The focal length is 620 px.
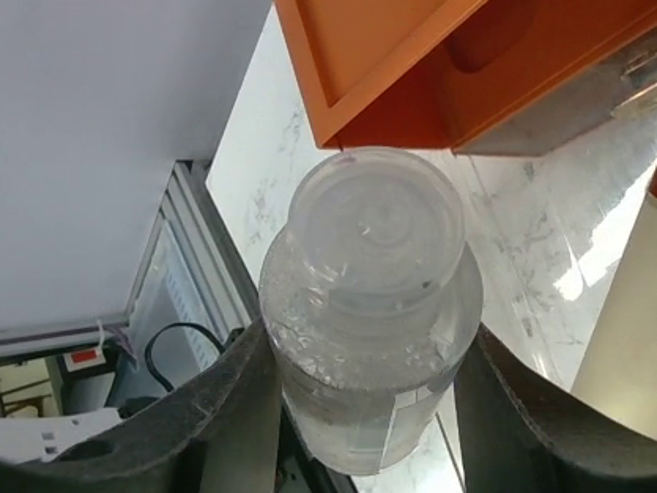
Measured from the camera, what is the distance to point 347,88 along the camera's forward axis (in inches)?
8.40

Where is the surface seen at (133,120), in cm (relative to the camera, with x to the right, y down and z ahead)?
(-19.7, -12.8, 64.0)

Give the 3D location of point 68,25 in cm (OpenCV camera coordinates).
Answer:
(-21.8, -18.6, 53.3)

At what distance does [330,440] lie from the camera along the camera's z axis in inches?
5.97

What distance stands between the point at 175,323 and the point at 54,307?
192 mm

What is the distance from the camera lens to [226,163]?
61.2 centimetres

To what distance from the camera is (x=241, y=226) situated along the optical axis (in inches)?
23.35

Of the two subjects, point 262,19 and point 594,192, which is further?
point 262,19

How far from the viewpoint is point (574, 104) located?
0.25m

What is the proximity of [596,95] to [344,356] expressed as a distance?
191 millimetres

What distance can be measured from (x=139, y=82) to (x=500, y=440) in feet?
1.92

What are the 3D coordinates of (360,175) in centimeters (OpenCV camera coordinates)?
(0.6, -1.2, 10.7)

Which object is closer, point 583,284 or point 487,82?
point 487,82

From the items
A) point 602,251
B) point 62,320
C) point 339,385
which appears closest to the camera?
point 339,385

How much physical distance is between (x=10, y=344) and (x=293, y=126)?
0.51 meters

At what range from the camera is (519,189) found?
1.085ft

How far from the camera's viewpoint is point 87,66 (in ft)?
1.88

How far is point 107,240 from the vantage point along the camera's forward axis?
757 mm

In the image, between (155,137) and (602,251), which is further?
(155,137)

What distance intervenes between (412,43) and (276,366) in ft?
0.35

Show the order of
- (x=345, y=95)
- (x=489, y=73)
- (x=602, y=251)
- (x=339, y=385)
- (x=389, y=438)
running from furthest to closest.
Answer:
(x=602, y=251), (x=489, y=73), (x=345, y=95), (x=389, y=438), (x=339, y=385)

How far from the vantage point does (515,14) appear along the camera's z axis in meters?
0.23

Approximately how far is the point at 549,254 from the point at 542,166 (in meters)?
0.05
